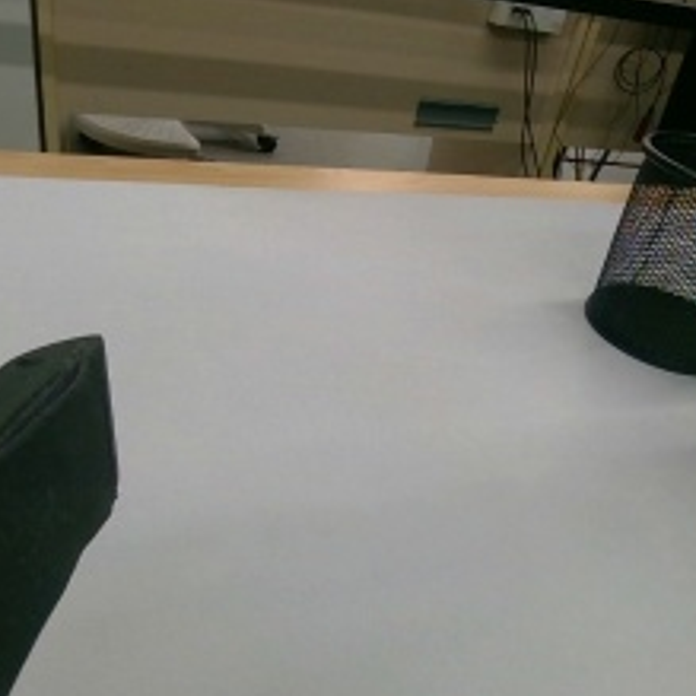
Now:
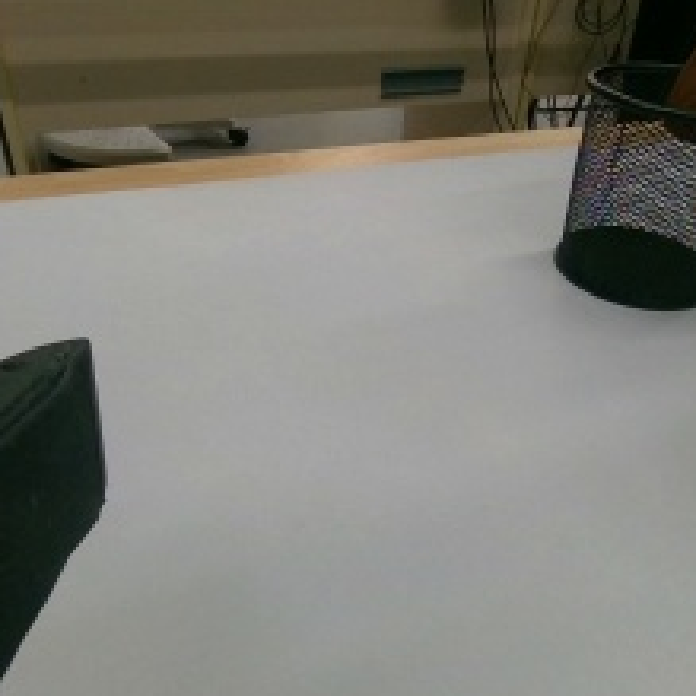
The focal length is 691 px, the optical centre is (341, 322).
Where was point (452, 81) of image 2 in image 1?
[486, 119]
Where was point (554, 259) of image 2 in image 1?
[584, 309]
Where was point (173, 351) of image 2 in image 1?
[212, 347]
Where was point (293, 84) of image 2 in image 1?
[331, 100]
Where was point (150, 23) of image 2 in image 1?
[200, 22]
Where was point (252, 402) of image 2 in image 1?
[285, 407]
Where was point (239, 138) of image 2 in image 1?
[268, 145]
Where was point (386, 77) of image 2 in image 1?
[421, 107]
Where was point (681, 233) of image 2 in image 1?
out of view
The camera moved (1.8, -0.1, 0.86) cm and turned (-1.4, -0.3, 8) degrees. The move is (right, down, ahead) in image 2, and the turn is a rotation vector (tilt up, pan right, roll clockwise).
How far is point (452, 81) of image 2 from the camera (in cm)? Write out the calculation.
In image 1: (486, 119)
Lens distortion: small
Without the rotation = (486, 119) rotated by (1.4, 0.3, -8) degrees = (460, 82)
Parallax in x = 460 - 452 = 8 px, too small to triangulate
Depth ≈ 162.1 cm
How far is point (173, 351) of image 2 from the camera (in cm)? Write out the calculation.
In image 1: (212, 347)
Lens distortion: small
Without the rotation = (212, 347) rotated by (1.4, 0.3, -8) degrees = (219, 348)
Parallax in x = 219 - 173 = 46 px
Pixels from centre = 219 - 341 = -122 px
Depth = (focal length × move right - pixels from centre × move ahead) / parallax = (691 × 1.8 - (-122) × 0.86) / 46 = (1243.8 - (-104.92)) / 46 = 1348.72 / 46 = 29.3 cm
